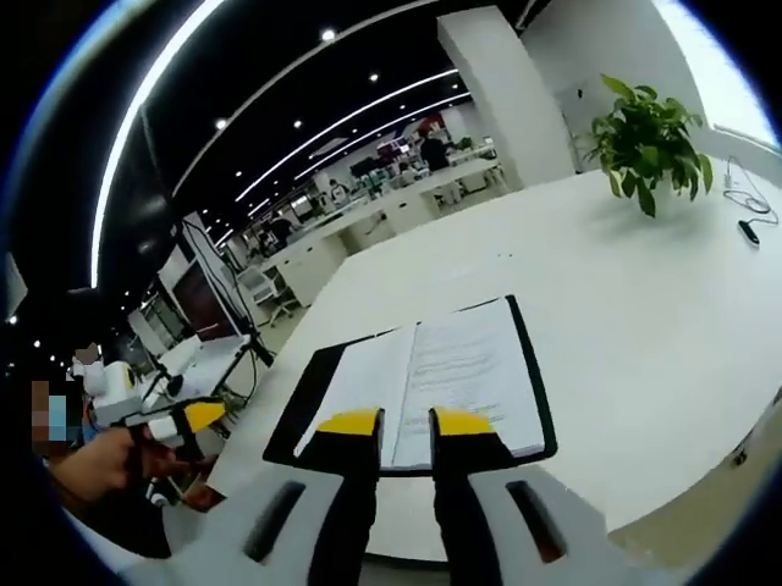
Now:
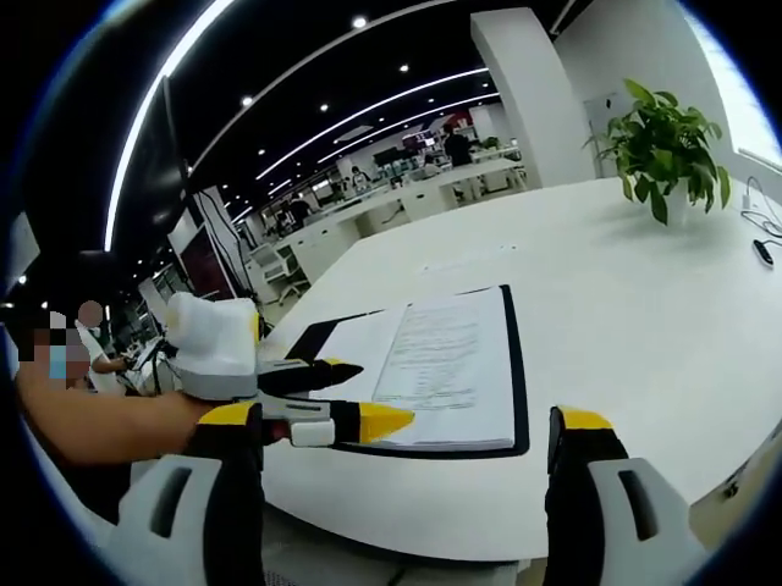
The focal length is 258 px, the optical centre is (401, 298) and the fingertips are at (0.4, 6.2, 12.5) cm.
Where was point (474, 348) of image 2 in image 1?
[492, 362]
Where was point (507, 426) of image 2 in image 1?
[536, 433]
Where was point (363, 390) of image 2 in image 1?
[390, 415]
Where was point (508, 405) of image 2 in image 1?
[534, 414]
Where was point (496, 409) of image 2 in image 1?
[523, 419]
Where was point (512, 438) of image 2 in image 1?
[542, 443]
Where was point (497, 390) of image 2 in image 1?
[521, 401]
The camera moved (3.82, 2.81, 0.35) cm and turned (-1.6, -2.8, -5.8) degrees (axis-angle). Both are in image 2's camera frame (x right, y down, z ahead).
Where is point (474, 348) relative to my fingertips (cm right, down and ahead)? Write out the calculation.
In image 1: (492, 362)
Lens distortion: too large to triangulate
Estimated depth ≈ 34.1 cm
Right of the camera ≈ 10.1 cm
Down from the camera ≈ 6.8 cm
Offset = (right, down, depth) - fingertips = (10.1, 6.8, 34.1) - (0.4, 6.2, 12.5) = (9.7, 0.6, 21.6) cm
Is that point where the fingertips would close? no
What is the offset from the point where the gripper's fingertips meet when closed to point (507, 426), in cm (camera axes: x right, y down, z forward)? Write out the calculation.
In image 1: (536, 433)
Lens distortion: too large to triangulate
Estimated depth ≈ 22.3 cm
Right of the camera ≈ 10.8 cm
Down from the camera ≈ 13.0 cm
Offset = (right, down, depth) - fingertips = (10.8, 13.0, 22.3) - (0.4, 6.2, 12.5) = (10.4, 6.8, 9.8) cm
Is that point where the fingertips would close? no
